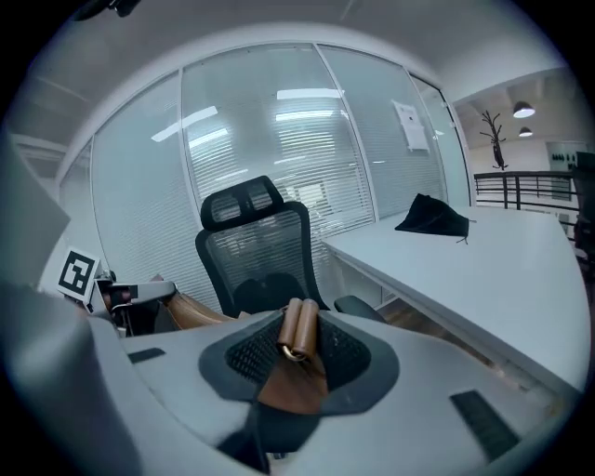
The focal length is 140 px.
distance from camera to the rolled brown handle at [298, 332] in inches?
3.7

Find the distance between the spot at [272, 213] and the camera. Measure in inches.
23.4

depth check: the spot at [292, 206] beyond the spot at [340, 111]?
No.

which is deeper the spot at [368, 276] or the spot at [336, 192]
spot at [336, 192]

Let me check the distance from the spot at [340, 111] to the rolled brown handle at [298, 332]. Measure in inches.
46.7

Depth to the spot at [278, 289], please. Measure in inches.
22.5

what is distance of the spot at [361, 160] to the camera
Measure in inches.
32.5

